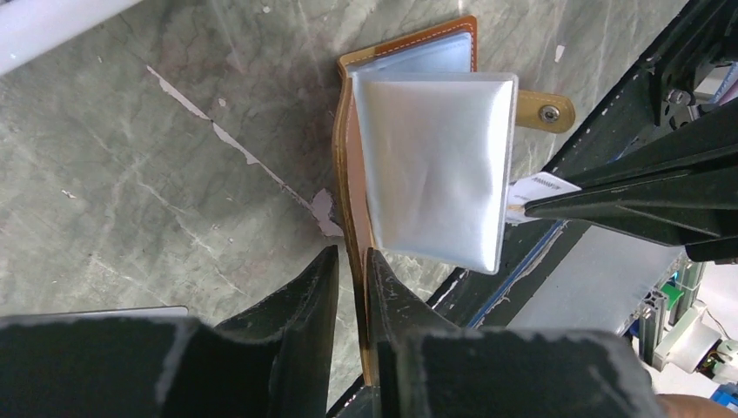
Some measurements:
| forward reach from the gripper tips to the white card | 33 mm |
| L/R of the white card w.r.t. gripper | right |
